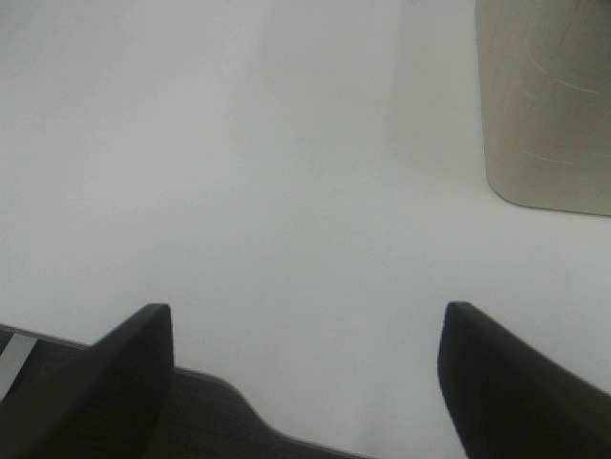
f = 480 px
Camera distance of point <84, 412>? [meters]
0.074 m
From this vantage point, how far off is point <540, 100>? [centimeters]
32.6 cm
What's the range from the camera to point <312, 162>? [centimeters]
43.7 cm
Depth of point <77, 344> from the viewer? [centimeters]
34.2 cm
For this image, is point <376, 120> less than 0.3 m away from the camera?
nope
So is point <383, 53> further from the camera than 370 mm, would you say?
yep
